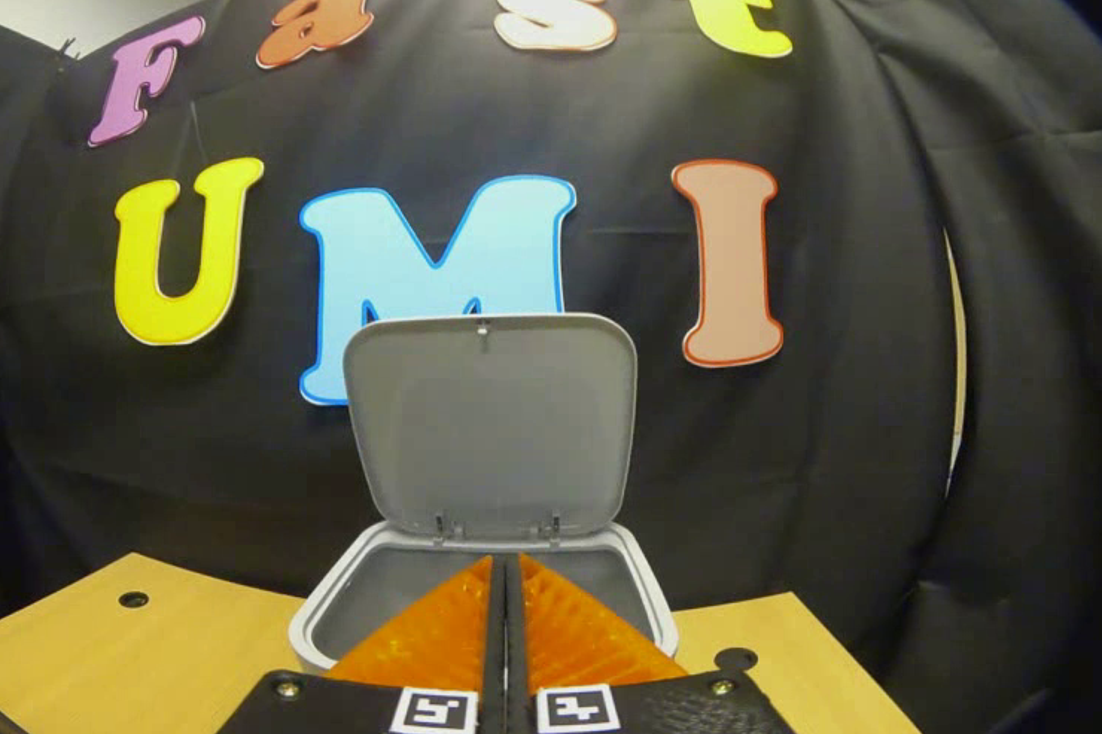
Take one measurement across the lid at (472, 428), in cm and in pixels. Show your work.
True size ≈ 19.8 cm
Endpoints: (355, 431), (632, 424)
Apparent size = √((632 - 355)² + (431 - 424)²) = 277 px
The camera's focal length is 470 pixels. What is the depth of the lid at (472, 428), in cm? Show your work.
Distance from the camera = focal length × true size / apparent size = 470 × 19.8 / 277 = 33.6 cm
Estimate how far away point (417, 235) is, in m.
0.546
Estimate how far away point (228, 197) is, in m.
0.561
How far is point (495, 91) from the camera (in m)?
0.546
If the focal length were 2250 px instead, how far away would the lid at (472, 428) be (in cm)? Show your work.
Distance from the camera = focal length × true size / apparent size = 2250 × 19.8 / 277 = 160.8 cm
